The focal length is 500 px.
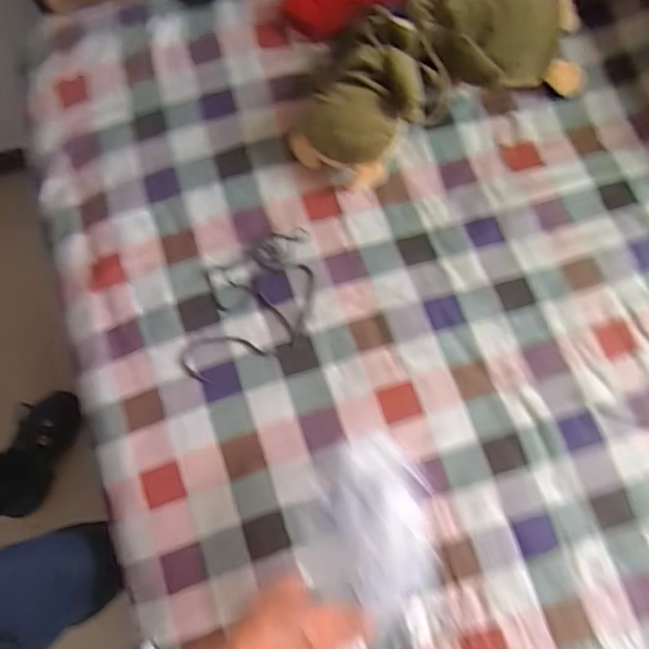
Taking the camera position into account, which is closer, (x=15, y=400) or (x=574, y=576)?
(x=574, y=576)

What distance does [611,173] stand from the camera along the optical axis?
2.305 feet

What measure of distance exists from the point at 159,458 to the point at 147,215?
12.57 inches

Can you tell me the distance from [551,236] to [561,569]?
42.2 centimetres

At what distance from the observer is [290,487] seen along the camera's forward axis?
0.623 meters

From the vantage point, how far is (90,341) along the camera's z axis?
66.1cm

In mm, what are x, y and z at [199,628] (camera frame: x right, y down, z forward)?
(-141, 345, 590)

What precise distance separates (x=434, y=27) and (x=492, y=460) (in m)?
0.581

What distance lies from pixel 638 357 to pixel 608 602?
297 millimetres

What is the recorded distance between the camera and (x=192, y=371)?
0.655 m

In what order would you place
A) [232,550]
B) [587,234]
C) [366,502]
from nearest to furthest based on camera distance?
1. [366,502]
2. [232,550]
3. [587,234]

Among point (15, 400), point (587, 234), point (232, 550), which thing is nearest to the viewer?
point (232, 550)

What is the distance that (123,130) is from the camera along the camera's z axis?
2.283 feet

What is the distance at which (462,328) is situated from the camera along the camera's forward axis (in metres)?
0.665

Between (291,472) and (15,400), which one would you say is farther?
(15,400)

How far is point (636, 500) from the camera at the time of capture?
615mm

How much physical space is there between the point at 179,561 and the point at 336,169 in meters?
0.528

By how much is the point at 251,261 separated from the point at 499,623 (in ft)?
1.726

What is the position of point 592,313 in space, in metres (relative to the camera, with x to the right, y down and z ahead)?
(0.361, -0.015, 0.672)

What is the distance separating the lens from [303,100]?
697 mm

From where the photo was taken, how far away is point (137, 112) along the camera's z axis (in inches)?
27.22

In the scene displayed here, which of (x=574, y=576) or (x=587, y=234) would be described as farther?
(x=587, y=234)

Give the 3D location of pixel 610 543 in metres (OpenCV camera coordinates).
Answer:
(0.343, 0.263, 0.614)
